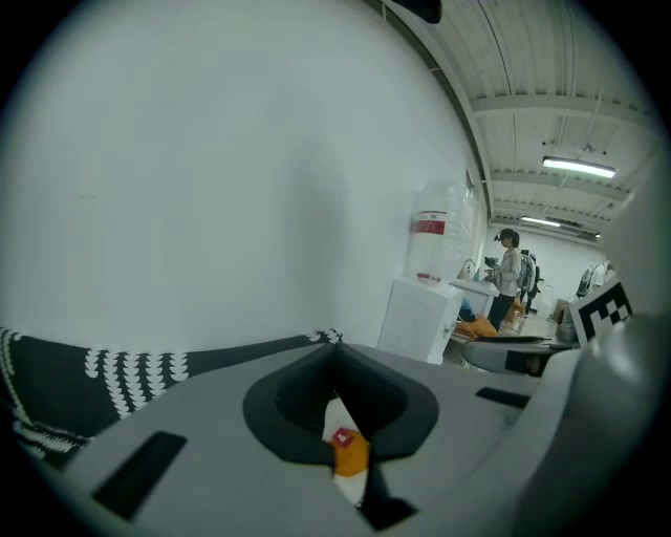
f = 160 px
Find the real distance, not the image one, between pixel (350, 260) and pixel (363, 292). (in millimeters)
Answer:
164 mm
Could you tell me how far apart pixel (223, 363) and pixel (226, 298) really are (millimeters)?
Answer:
174 mm
distance pixel (473, 308) and pixel (296, 290)
(in millimeters)
Answer:
1711 mm
What is the distance between the camera and pixel (363, 292) (millimeters)?
Answer:
653 mm
Need the closer of pixel (223, 363) and pixel (473, 308) to the camera.
Answer:
Pixel (223, 363)
What's the depth to pixel (350, 260) (millimeters)?
Answer:
573 mm
What is the distance between the camera and pixel (226, 298) (millimeters)?
Answer:
355 mm
